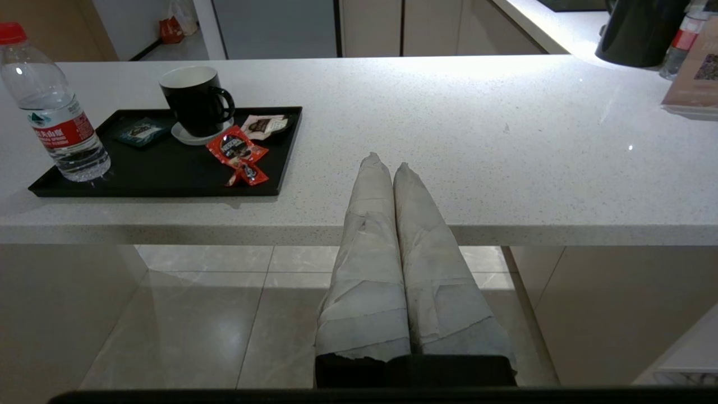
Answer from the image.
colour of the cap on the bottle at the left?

The cap is red.

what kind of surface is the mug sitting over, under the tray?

It's a pale speckled countertop.

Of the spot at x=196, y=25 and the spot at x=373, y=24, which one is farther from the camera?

spot at x=196, y=25

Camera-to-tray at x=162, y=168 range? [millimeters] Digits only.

554

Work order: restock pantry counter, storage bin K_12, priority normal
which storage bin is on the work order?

The work order lists storage bin K_12.

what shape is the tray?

Rectangular

